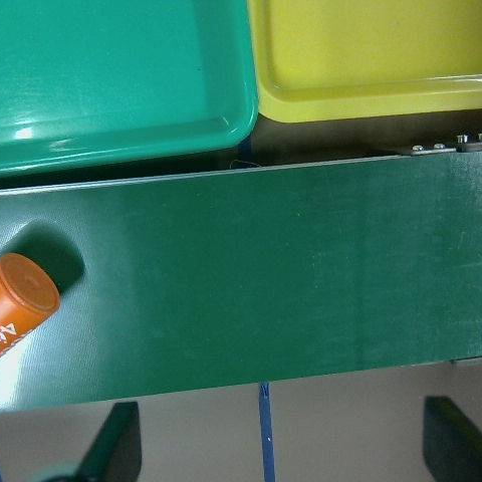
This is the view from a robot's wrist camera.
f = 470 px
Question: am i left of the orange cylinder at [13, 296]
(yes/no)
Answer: no

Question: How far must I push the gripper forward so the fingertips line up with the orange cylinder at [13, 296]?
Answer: Still 10.5 centimeters.

